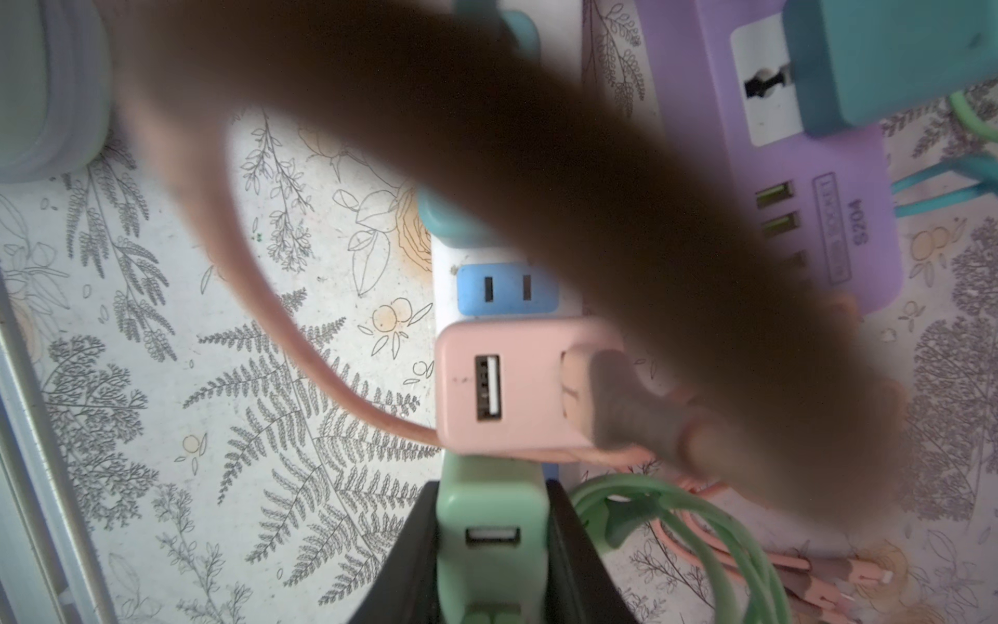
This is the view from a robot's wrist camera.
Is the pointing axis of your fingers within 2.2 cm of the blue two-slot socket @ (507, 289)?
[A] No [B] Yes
[A]
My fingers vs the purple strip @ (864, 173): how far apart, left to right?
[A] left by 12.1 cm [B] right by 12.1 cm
[B]
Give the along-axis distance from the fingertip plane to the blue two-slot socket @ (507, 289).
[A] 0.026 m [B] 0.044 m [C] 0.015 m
[B]
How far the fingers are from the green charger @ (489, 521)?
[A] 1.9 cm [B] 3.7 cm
[A]
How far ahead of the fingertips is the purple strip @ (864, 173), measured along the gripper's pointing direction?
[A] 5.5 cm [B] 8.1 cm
[A]
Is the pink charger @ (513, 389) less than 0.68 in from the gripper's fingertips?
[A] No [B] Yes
[A]
